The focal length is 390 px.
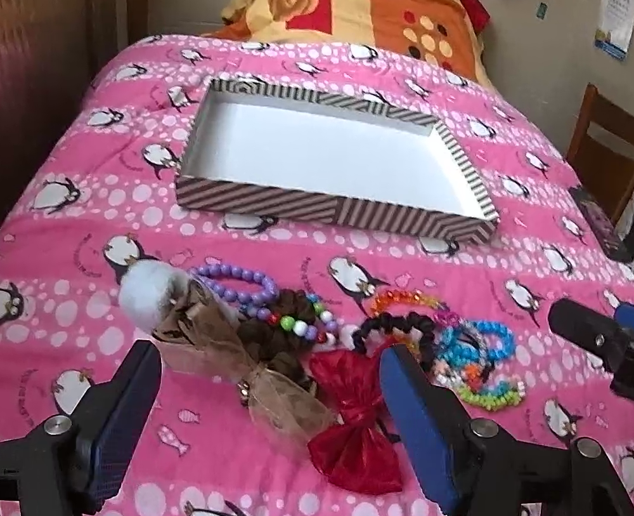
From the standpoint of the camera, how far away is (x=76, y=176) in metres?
0.332

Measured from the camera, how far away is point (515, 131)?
63.0 centimetres

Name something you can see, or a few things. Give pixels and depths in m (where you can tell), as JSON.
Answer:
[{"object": "purple bead bracelet", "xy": [236, 282]}, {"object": "brown gauze bow", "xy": [268, 380], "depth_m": 0.221}, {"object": "black scrunchie", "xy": [394, 323], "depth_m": 0.292}, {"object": "red bow", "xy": [354, 434], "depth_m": 0.223}]

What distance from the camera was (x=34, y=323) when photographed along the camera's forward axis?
0.748ft

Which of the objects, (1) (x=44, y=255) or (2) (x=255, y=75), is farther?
(2) (x=255, y=75)

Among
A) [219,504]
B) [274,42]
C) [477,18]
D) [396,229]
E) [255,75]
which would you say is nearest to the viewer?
[219,504]

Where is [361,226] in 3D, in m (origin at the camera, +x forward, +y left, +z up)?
(0.375, -0.043, 0.030)

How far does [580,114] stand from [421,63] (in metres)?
0.658

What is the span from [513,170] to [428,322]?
0.400m

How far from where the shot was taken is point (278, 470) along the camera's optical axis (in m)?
0.213

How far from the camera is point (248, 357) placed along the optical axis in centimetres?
22.2

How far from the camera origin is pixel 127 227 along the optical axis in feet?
1.027

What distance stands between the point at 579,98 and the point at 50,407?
4.718ft

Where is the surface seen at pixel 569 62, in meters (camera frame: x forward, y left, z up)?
(0.904, -0.795, 0.582)

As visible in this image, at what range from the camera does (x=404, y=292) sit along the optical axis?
0.331 metres

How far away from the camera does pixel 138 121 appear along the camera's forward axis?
41.5 cm

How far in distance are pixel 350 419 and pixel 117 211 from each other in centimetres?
26.5

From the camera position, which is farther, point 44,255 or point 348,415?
point 44,255
